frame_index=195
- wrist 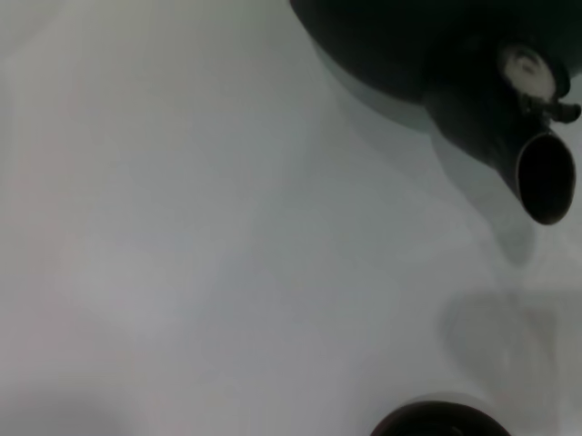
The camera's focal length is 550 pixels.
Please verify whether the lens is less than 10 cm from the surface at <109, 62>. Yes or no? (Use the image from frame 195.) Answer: no
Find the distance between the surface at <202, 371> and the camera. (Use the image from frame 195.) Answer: about 18.7 cm
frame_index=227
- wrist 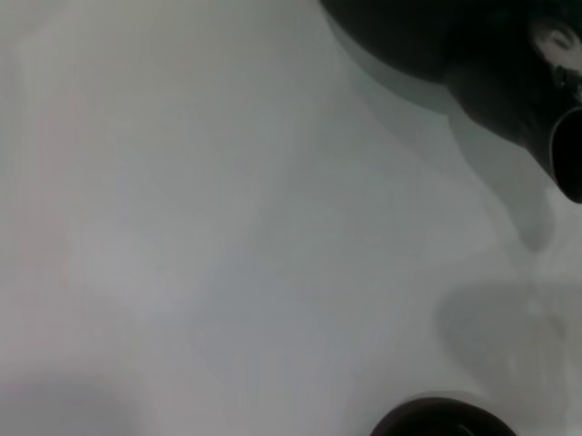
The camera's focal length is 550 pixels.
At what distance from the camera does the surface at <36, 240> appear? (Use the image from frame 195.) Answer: about 19.1 cm
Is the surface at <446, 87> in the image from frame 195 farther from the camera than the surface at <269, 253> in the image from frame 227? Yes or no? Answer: no
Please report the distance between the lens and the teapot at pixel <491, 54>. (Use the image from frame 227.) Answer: about 13.5 cm
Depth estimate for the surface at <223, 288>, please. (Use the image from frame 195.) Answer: about 19.3 cm
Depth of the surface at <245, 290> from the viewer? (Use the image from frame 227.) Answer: about 18.6 cm
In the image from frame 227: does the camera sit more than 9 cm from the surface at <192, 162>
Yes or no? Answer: yes
